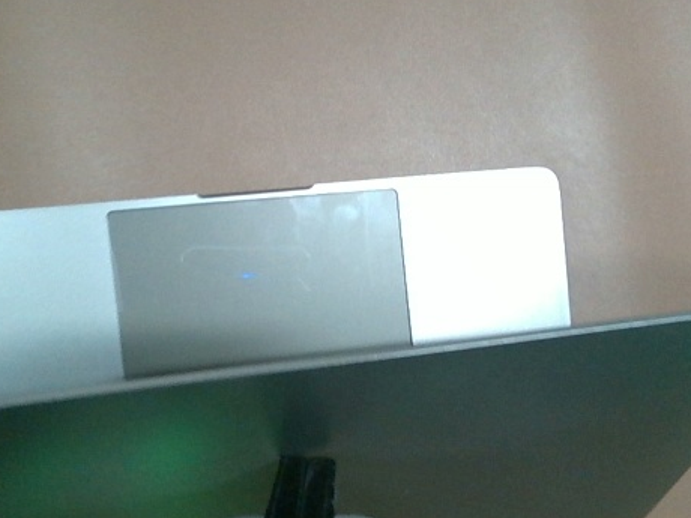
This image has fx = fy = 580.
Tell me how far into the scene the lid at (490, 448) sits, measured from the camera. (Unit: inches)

around 7.2 inches

